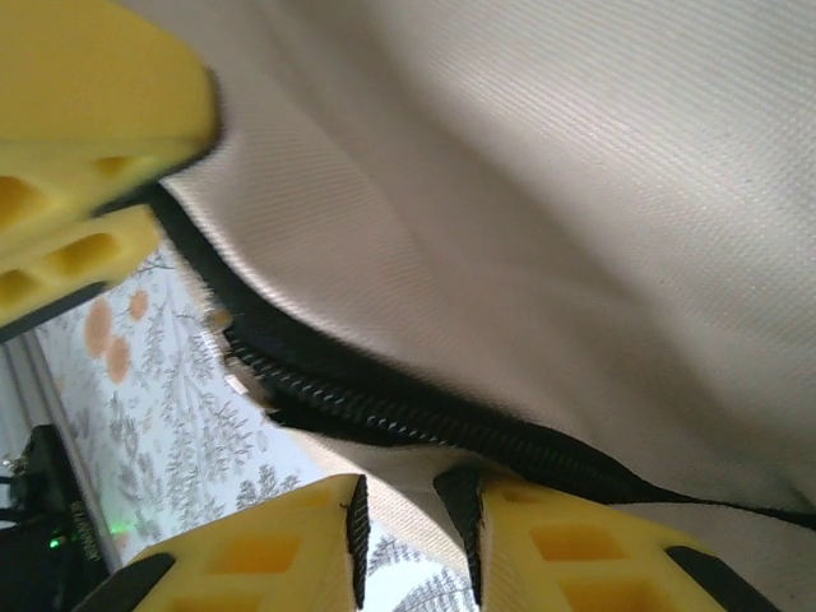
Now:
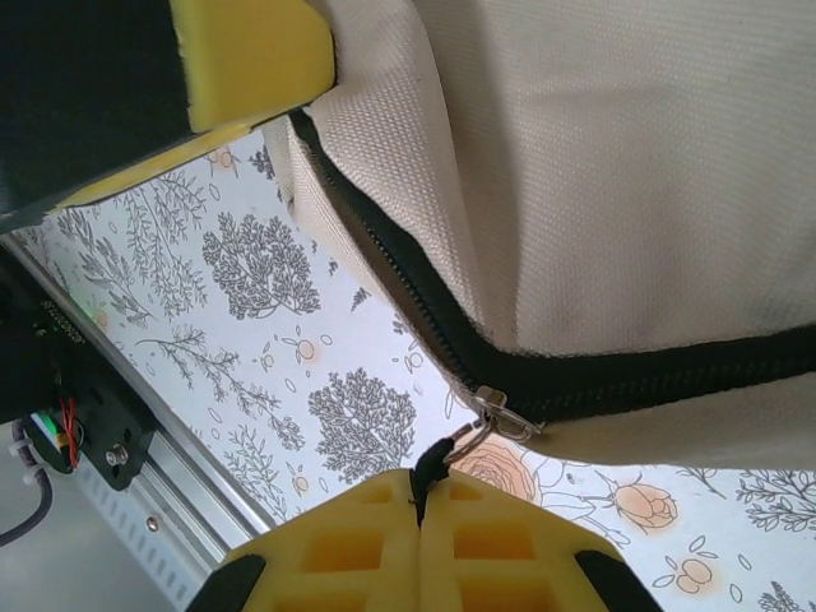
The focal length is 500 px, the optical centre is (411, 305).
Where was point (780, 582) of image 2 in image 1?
out of view
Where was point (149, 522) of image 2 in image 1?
out of view
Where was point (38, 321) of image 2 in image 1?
[61, 526]
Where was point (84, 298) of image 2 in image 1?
[112, 510]
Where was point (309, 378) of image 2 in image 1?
out of view
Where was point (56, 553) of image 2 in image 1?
out of view
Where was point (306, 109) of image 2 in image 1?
moved
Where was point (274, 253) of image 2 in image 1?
hidden
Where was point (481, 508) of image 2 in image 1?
on the gripper
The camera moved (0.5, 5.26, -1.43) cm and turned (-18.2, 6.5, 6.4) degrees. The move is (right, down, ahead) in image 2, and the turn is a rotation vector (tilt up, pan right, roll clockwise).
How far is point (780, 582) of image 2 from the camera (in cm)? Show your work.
In image 1: out of view, so can't triangulate
Estimated depth ≈ 15.3 cm
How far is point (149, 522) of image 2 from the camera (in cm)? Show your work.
In image 1: out of view, so can't triangulate
Estimated depth ≈ 32.7 cm
